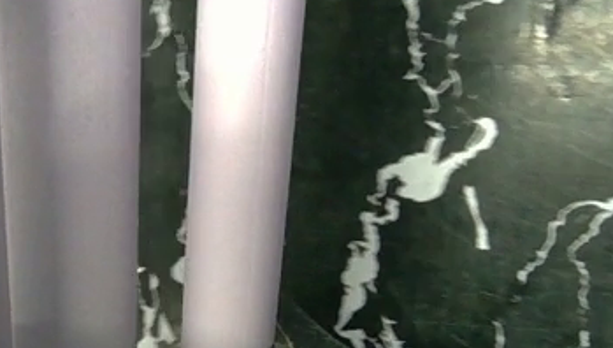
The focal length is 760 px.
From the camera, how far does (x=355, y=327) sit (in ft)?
0.497

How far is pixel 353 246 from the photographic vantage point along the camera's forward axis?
5.96 inches

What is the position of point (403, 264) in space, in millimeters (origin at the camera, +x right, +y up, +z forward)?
(17, -17, 147)

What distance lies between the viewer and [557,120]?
0.446ft

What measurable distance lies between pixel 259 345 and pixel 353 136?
0.053 metres

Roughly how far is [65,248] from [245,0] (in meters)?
0.042

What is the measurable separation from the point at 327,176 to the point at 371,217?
1.2 centimetres

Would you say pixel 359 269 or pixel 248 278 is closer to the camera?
pixel 248 278

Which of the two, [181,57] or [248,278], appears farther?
[181,57]

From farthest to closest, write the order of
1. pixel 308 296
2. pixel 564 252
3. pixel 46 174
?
pixel 308 296, pixel 564 252, pixel 46 174

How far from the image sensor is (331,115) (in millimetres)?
153

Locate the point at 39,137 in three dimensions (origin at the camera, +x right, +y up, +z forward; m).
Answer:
(-0.036, 0.005, 0.099)

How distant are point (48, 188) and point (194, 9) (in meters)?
0.077

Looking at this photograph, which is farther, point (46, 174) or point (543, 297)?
point (543, 297)

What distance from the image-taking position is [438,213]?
0.144 metres

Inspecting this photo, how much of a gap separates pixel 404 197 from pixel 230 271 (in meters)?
0.049

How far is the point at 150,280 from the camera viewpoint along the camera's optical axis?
172 millimetres

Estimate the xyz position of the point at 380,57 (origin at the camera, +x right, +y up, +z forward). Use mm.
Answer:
(13, 22, 149)

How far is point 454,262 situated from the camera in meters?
0.143

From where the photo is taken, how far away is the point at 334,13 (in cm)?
15.2

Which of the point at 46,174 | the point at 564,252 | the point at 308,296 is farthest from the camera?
the point at 308,296

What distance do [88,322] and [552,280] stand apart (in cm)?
7.8

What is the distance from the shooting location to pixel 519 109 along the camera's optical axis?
0.138 m
